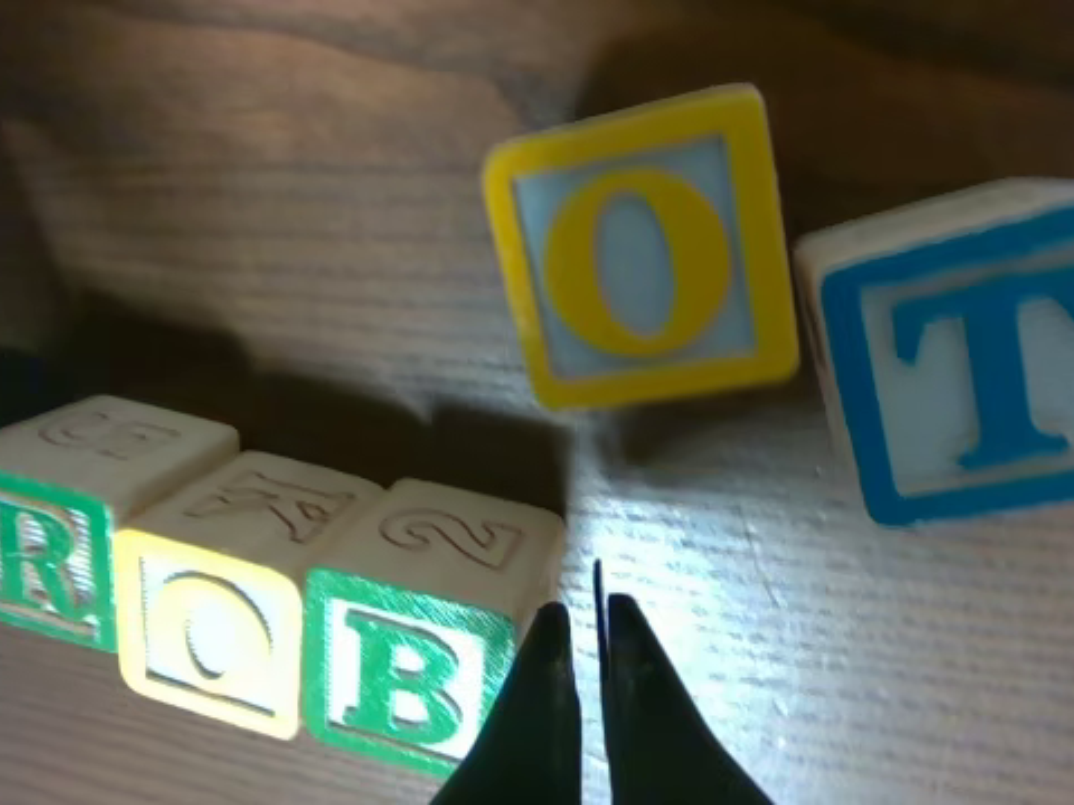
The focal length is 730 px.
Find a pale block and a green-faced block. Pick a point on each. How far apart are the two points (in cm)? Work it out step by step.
Pale block: pixel (220, 548), depth ≈ 10.1 cm
Green-faced block: pixel (45, 481), depth ≈ 10.4 cm
Offset across the image ≈ 2.8 cm
Depth offset = 10.4 − 10.1 = 0.3 cm
Total distance = √(offset across the image² + depth offset²) = √(2.8² + 0.3²) = 2.8 cm
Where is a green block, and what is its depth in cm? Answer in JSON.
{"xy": [408, 651], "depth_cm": 9.7}
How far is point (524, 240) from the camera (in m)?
0.08
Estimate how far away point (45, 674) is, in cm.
16.1
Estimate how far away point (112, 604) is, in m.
0.11
